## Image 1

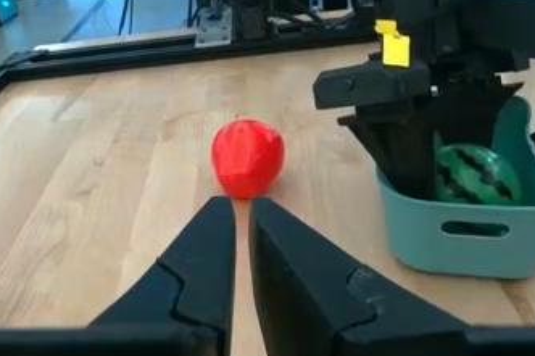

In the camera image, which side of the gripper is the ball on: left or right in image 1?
Right

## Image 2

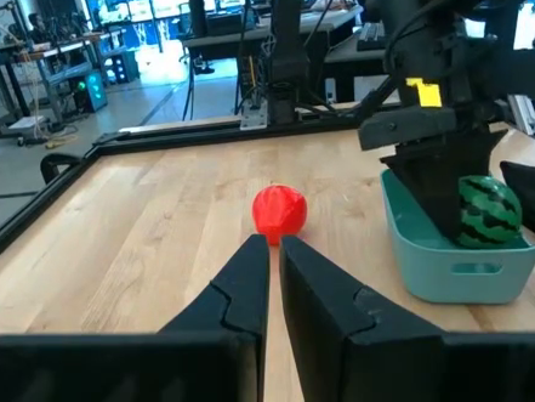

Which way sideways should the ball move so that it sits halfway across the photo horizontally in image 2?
Left

